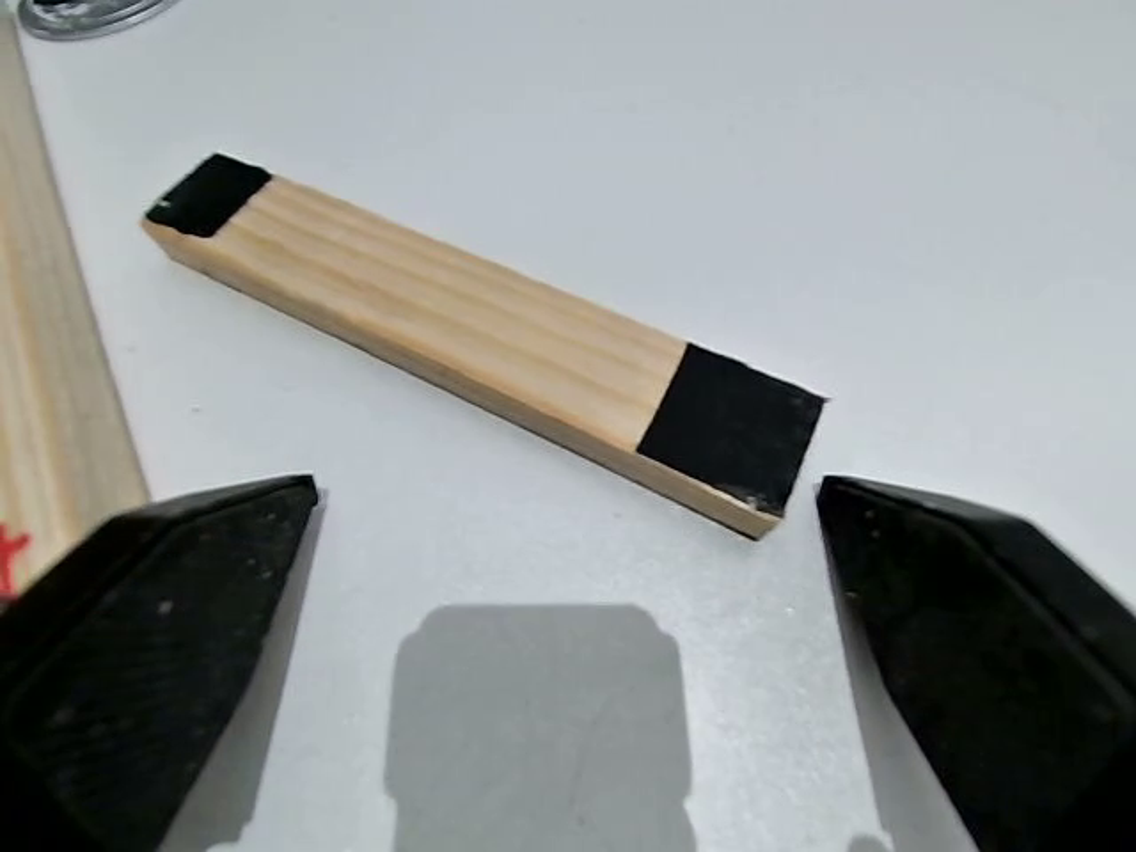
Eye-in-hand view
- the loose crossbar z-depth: 10.6 centimetres
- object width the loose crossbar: 2.8 centimetres
